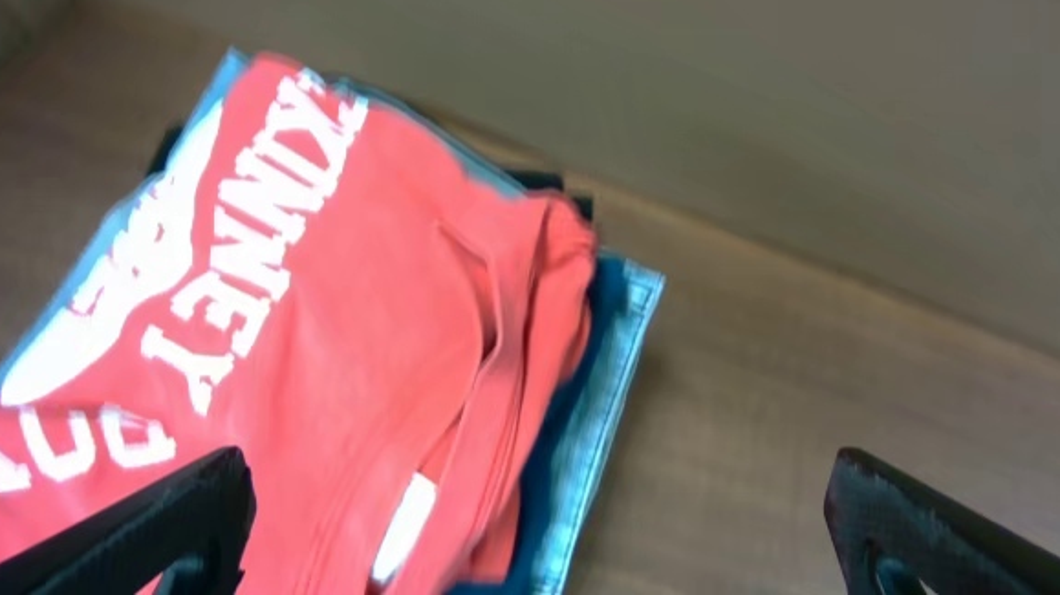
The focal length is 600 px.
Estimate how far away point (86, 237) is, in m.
0.376
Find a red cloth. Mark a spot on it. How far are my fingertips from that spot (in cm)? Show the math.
Where the fingertips would meet: pixel (538, 477), depth ≈ 9.5 cm
Red cloth: pixel (363, 304), depth ≈ 22.9 cm
Ahead = object depth - fingertip depth = 22.9 - 9.5 = 13.4 cm
Right of the fingertips ≈ -6.9 cm
Down from the fingertips ≈ -1.9 cm
Distance = √(ahead² + right² + down²) = √(13.4² + (-6.9)² + (-1.9)²) = 15.2 cm
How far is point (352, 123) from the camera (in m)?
0.266
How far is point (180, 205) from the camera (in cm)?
25.2
